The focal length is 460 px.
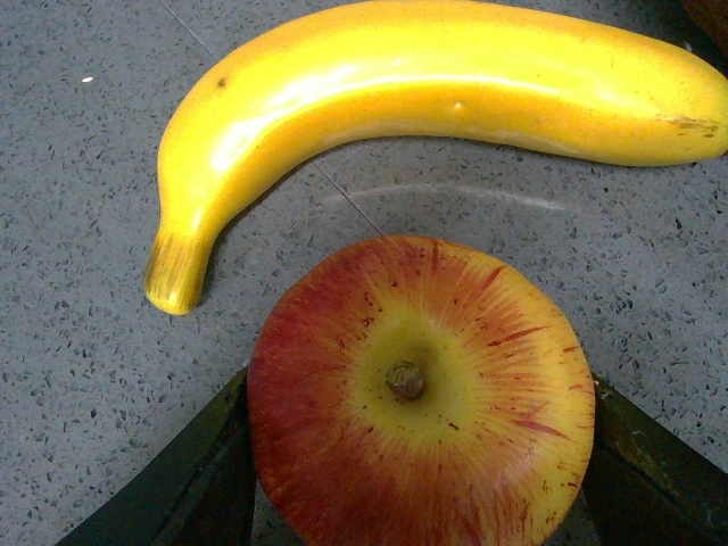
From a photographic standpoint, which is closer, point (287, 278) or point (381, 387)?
point (381, 387)

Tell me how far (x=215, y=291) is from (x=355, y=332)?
0.287 feet

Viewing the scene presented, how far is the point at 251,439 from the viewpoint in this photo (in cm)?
8.0

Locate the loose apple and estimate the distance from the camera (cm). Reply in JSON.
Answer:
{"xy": [421, 397], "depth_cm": 7.7}

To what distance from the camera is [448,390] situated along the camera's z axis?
77 mm

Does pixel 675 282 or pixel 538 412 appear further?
pixel 675 282

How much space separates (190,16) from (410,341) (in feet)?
0.615

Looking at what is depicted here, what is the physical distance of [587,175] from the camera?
15.5 centimetres

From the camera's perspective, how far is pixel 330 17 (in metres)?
0.140

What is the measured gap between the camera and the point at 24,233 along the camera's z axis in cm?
16.4

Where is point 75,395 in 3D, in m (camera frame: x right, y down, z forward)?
(-0.092, 0.037, 0.144)

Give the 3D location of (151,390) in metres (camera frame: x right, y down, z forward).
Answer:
(-0.067, 0.035, 0.144)

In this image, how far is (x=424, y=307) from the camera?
8.1cm

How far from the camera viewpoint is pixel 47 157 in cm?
17.4

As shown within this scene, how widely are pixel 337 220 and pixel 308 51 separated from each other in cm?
5.3

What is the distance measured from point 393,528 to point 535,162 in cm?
13.2

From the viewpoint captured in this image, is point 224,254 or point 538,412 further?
point 224,254

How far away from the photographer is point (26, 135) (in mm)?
178
